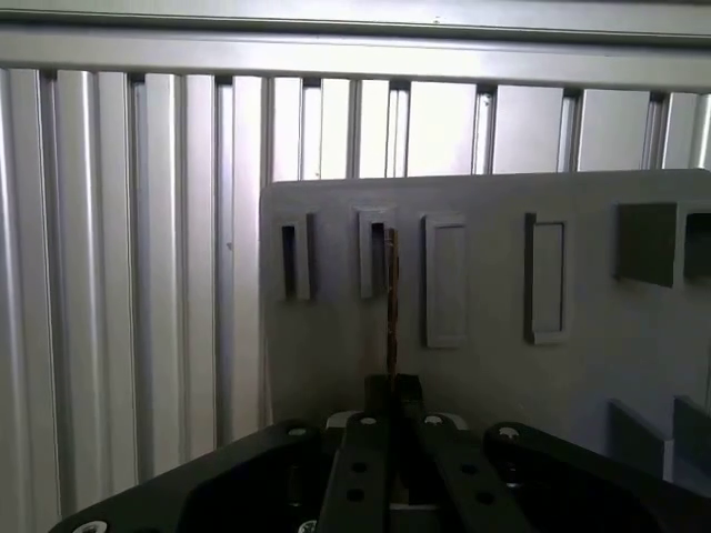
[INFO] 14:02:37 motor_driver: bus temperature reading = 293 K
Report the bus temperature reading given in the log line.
The bus temperature reading is 293 K.
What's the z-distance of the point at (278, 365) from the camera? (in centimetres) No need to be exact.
20 centimeters.
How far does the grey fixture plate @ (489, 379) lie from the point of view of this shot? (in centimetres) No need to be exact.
20 centimeters.
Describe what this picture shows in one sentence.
A black gripper holds a thin brownish strip in front of a grey panel with rectangular slots and raised frames, with a ribbed metallic surface behind it.
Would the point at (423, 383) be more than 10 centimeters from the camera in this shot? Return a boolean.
True
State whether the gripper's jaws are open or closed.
Closed, around a thin strip
